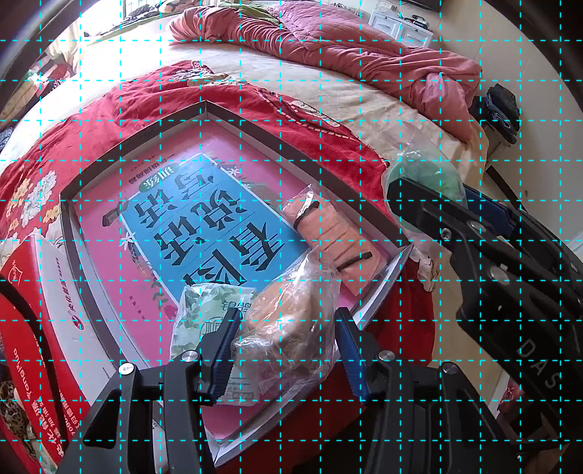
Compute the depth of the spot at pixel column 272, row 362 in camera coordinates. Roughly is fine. approx. 0.09 meters
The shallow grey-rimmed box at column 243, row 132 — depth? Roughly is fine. approx. 0.23 meters
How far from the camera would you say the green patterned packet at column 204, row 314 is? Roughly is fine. approx. 0.12 meters
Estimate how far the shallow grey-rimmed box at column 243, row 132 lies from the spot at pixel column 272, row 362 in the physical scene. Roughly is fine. approx. 0.24 meters
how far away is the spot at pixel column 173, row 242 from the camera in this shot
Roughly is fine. approx. 0.17 meters
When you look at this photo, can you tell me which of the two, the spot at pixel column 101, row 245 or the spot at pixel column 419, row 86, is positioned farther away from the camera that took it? the spot at pixel column 419, row 86
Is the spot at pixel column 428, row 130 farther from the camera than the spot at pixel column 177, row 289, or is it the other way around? the spot at pixel column 428, row 130
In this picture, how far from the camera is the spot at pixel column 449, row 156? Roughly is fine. approx. 0.32 meters
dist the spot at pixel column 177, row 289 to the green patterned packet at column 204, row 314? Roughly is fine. approx. 0.05 meters
